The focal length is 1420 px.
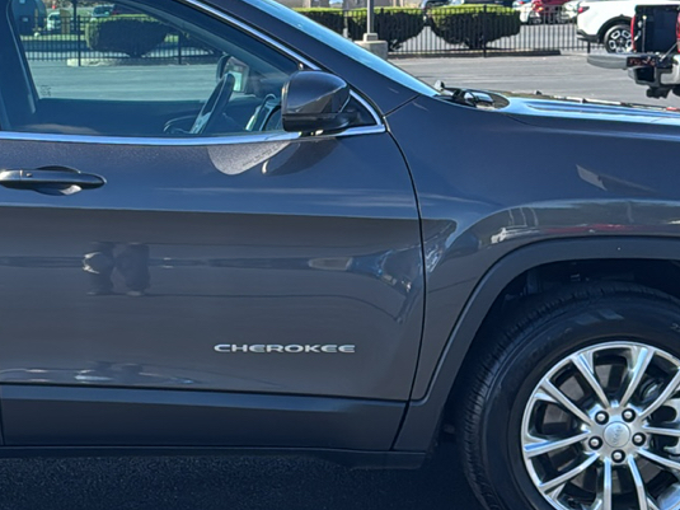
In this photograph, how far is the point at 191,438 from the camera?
3.82 m

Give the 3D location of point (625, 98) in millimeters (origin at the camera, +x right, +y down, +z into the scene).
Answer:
(4257, -2387, 22570)

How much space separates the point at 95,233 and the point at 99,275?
0.36 ft

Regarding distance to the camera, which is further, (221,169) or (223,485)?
(223,485)

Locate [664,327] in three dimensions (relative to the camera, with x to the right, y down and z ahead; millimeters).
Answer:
(841, 189, 3983)

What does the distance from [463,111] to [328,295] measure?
63 centimetres

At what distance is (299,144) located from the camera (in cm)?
375

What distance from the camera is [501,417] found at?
12.9ft

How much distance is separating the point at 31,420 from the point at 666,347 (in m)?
1.70

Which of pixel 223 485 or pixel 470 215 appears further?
pixel 223 485

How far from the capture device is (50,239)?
359 centimetres

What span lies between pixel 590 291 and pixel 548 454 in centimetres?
46

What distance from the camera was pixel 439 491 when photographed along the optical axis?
4733 millimetres

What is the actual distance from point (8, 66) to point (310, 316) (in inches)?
41.2

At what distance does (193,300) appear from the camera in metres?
3.69

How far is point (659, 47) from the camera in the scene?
15963 millimetres

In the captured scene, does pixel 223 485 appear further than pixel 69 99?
Yes

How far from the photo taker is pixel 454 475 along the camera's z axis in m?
4.93

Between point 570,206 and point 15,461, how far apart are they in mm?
2018

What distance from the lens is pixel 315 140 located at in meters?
3.77

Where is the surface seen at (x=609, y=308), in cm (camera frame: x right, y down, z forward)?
(70, 14, 397)
